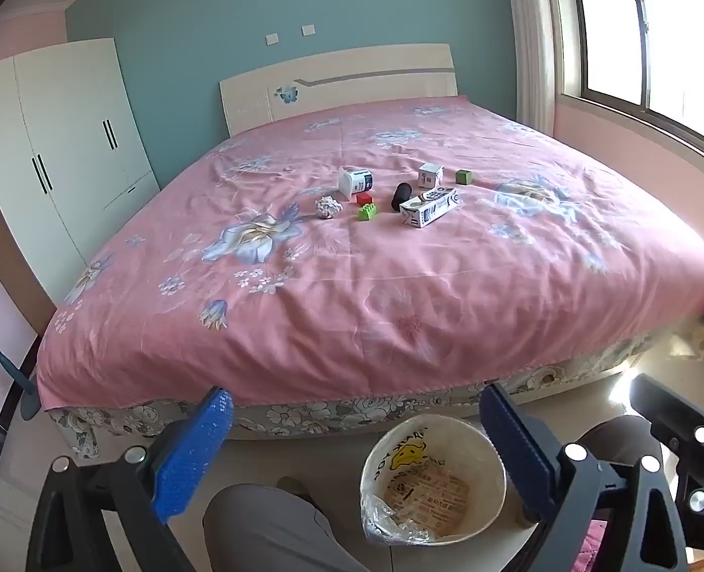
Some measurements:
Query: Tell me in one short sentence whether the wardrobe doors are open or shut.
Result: The wardrobe doors are shut.
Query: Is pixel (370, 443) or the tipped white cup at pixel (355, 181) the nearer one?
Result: the tipped white cup at pixel (355, 181)
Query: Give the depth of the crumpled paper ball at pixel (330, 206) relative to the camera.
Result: approx. 24.4 inches
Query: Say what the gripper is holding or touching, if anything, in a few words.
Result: Nothing
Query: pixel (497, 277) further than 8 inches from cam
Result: yes
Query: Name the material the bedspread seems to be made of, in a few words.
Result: Smooth woven fabric
